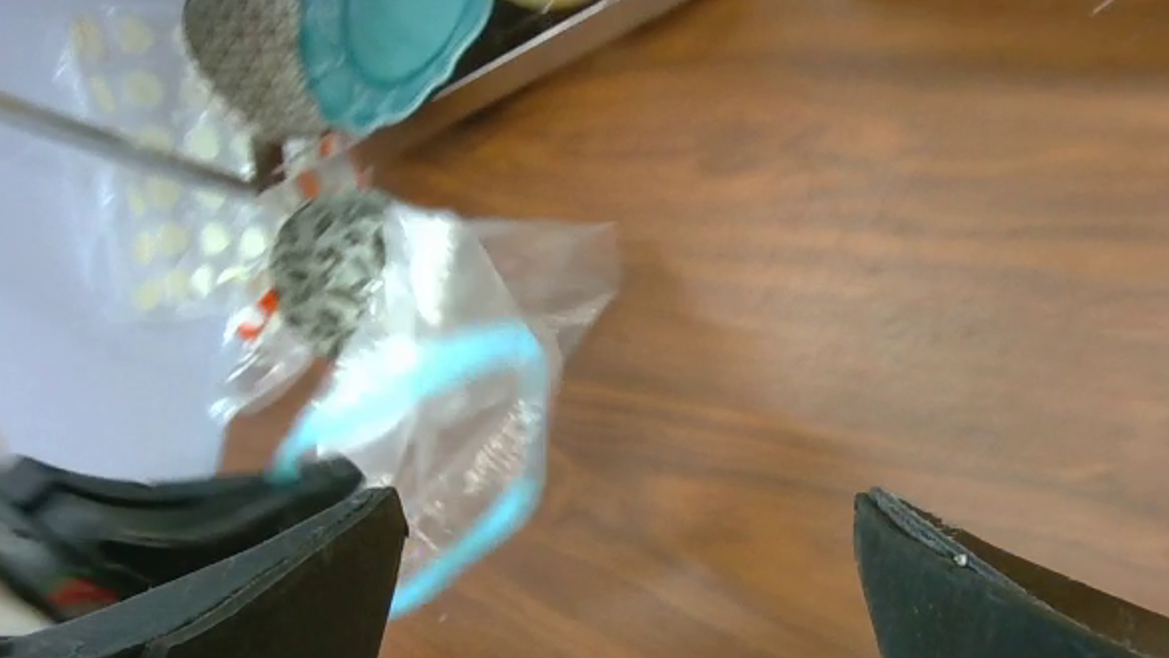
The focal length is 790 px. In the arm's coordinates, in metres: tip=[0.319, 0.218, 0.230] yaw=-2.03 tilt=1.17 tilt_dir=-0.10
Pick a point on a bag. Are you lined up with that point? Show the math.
Bag: at (445, 387)
Where the gripper would land if lowered vertically: (975, 520)
Offset right in the image ≈ -0.143 m
Offset up in the image ≈ 0.050 m
Image right, in the arm's axes = (cos(yaw), sin(yaw)) = (cos(-2.03), sin(-2.03)) = (-0.443, -0.896)
Image up, in the arm's axes = (-sin(yaw), cos(yaw)) = (0.896, -0.443)
Move = offset right * image right + offset up * image up = -0.143 * (-0.443, -0.896) + 0.050 * (0.896, -0.443) = (0.108, 0.106) m
Goal = tip + move = (0.319, 0.218) + (0.108, 0.106) = (0.427, 0.324) m
Distance to move = sqrt(0.108^2 + 0.106^2) = 0.151 m
Lined up (within 0.02 m)? 0.151 >= 0.02, so no
